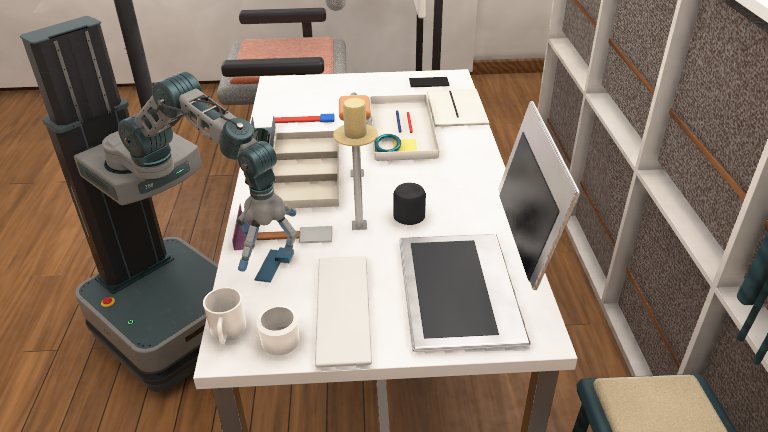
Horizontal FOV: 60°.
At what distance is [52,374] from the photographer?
244.8cm

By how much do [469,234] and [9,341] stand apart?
1.89 metres

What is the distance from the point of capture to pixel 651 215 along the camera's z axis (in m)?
2.31

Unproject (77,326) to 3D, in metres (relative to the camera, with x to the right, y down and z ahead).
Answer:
(-1.226, 0.442, 2.643)

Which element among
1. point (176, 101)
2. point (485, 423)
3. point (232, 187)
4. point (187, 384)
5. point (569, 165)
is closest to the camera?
point (176, 101)

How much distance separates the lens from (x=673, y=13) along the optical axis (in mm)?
2089

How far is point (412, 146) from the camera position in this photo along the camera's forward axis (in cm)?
228.3

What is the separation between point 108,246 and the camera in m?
2.34

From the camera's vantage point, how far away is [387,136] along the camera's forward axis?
7.624 ft

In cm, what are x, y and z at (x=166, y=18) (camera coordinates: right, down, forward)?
(-134.6, -122.3, 408.9)

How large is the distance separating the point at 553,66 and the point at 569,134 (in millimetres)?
414

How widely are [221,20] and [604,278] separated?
9.122 ft

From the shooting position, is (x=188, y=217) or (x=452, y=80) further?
(x=188, y=217)

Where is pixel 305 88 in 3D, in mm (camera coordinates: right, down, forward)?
(-318, -516, 2675)

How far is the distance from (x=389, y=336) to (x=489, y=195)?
666mm

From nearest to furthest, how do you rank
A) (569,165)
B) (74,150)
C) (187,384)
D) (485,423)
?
(74,150), (485,423), (187,384), (569,165)

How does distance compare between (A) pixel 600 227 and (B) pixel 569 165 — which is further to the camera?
(B) pixel 569 165

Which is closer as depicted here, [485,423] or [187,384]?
[485,423]

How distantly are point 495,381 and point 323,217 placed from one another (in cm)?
93.9

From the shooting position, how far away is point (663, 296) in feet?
7.36

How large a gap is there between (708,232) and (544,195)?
84.6cm

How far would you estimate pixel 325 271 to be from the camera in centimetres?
175.9

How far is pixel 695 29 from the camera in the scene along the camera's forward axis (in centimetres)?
196.0
